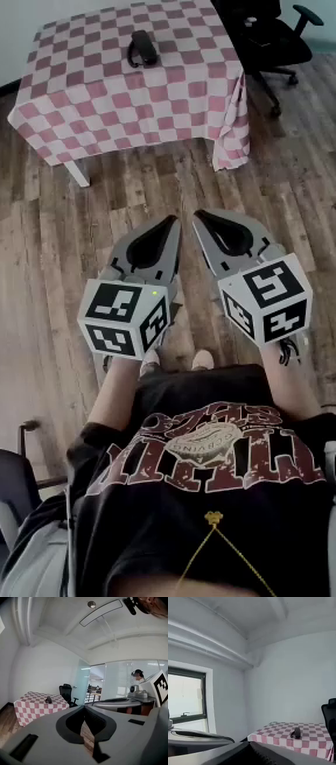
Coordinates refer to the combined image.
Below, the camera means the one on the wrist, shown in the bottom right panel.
(1) does pixel column 210, row 634 sit closer to the lens than pixel column 202, row 749 does
(yes/no)
Solution: no
(2) does pixel column 224, row 724 sit closer to the lens than the telephone near column 296, row 733 does
(yes/no)
Solution: no
(3) does pixel column 196, row 633 sit closer to the lens than pixel column 244, row 651 does
(yes/no)
Solution: yes
